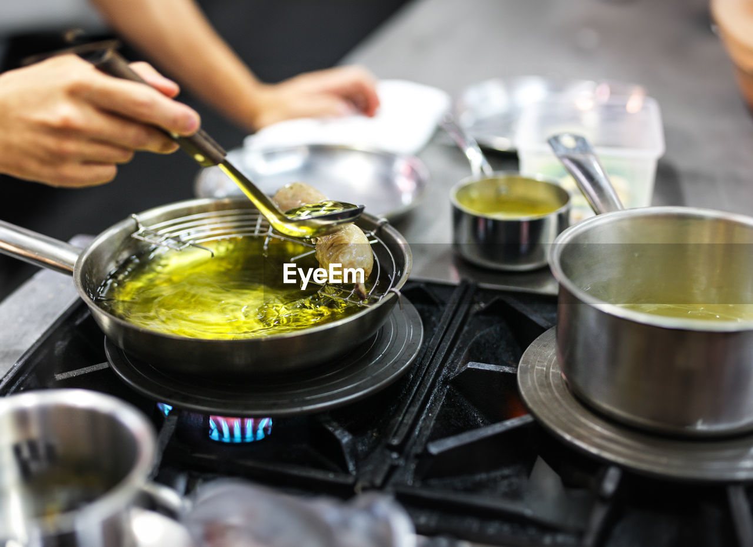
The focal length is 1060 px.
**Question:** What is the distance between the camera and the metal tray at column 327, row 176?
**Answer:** 116.4 cm

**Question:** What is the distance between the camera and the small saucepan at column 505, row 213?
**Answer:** 101.6 cm

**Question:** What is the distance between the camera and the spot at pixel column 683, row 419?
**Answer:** 71.8 cm

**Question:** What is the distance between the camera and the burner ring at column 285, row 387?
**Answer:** 77.6 cm

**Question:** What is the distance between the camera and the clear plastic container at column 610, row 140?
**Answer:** 113.0 cm

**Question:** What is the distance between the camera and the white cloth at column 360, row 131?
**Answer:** 124.5 cm

